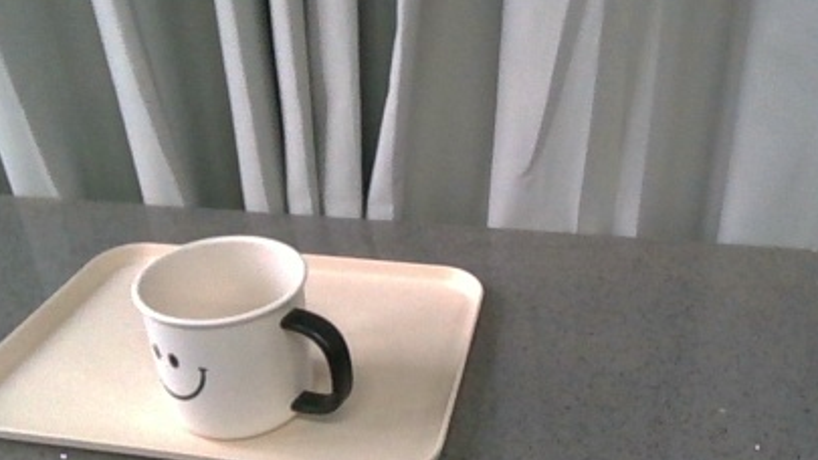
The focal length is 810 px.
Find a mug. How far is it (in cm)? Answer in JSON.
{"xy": [221, 333], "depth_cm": 41.9}
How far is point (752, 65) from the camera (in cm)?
57.4
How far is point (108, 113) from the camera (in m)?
0.73
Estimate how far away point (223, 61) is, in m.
0.67
